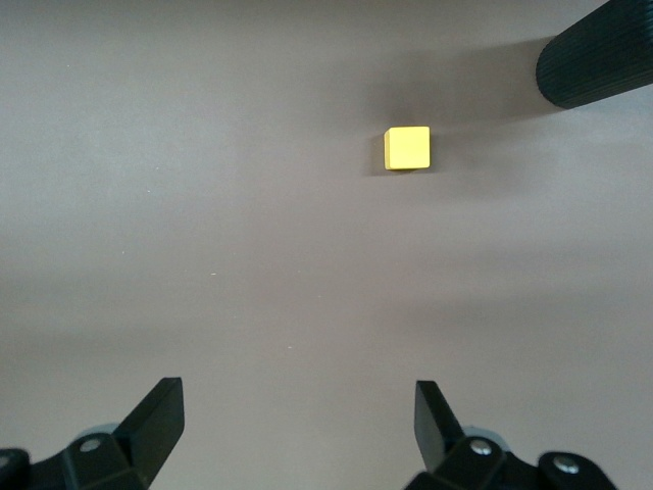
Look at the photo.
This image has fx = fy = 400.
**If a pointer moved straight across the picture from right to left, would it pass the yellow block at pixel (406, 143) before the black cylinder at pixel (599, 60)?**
No

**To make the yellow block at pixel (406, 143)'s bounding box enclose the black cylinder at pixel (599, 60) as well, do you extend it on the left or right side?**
Right

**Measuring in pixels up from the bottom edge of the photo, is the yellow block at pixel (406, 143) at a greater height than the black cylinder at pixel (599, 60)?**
No

